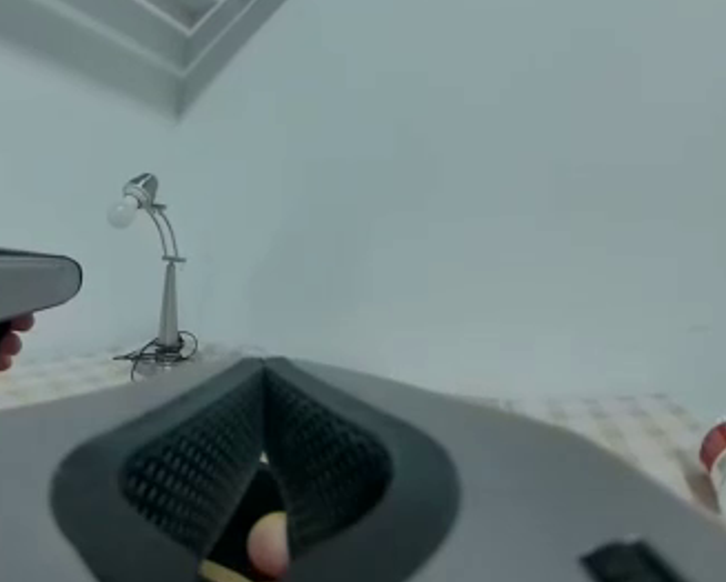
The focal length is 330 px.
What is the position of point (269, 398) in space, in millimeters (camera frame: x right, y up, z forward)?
(-29, -36, 109)

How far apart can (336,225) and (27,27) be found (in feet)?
2.968

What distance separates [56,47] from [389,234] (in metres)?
0.938

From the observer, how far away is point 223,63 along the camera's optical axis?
0.792 meters

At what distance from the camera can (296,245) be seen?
0.774m

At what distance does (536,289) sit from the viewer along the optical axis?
2.144ft

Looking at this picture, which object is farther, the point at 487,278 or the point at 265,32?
the point at 265,32

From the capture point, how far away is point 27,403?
377 mm

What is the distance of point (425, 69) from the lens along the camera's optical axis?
65.6cm

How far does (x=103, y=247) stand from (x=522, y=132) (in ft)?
3.330

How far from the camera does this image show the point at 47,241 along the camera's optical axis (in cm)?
54.2

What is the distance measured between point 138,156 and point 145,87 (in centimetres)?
22.6

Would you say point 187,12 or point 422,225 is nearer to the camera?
point 422,225

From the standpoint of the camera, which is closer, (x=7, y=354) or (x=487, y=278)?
(x=7, y=354)

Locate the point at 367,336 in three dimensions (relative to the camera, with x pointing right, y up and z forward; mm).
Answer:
(10, -96, 748)

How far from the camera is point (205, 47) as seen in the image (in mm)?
805

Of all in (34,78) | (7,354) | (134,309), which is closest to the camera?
(7,354)

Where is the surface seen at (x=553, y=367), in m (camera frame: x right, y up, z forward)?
(0.364, -0.156, 0.656)

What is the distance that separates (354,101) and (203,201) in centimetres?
50.1

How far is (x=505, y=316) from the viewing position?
26.46 inches

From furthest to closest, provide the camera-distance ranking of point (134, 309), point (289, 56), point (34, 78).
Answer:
1. point (134, 309)
2. point (289, 56)
3. point (34, 78)

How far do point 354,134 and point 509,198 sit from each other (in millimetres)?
358

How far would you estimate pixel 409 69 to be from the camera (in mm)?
665
